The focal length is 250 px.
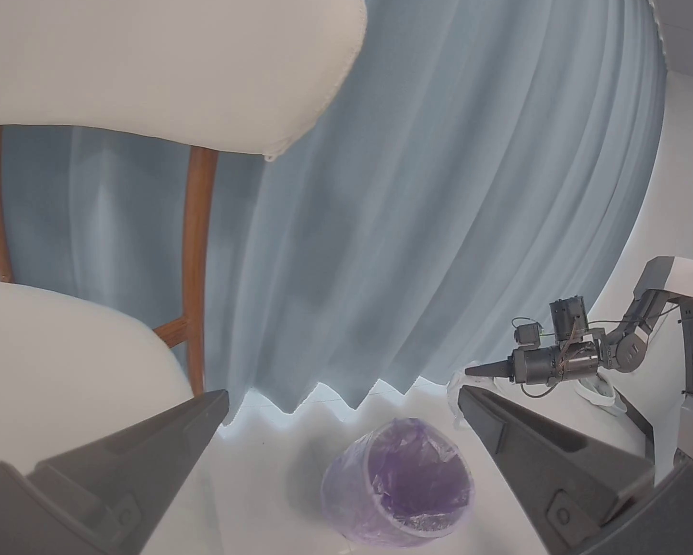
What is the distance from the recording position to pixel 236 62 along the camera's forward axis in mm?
107

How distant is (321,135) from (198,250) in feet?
0.832

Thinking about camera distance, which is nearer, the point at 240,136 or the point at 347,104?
the point at 240,136

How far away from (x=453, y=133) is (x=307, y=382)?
2.028 feet

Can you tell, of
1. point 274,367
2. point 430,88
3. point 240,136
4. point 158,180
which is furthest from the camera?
point 274,367

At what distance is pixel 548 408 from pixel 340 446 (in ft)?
3.807

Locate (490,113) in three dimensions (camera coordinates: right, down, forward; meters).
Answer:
(0.276, -0.310, 0.380)

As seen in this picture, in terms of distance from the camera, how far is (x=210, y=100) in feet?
0.410

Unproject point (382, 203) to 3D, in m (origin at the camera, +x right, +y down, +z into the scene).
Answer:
(0.058, -0.119, 0.387)

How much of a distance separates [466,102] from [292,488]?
88.8cm

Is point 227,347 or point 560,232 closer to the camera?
point 227,347

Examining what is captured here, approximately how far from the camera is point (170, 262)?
0.344m

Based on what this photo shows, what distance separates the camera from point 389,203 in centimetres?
47.2

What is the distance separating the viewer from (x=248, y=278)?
389 millimetres

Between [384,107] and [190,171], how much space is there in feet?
0.926

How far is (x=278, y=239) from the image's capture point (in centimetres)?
40.9

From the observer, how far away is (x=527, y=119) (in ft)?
1.456

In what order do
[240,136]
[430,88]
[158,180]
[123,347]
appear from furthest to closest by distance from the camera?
[430,88], [158,180], [123,347], [240,136]

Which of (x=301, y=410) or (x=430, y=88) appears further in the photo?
(x=301, y=410)

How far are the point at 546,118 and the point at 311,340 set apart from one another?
76.9 cm

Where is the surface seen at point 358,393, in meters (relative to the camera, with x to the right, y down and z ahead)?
(0.034, 0.326, 0.666)

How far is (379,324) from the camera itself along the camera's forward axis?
61.2cm

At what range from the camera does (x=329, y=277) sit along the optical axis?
1.491 feet
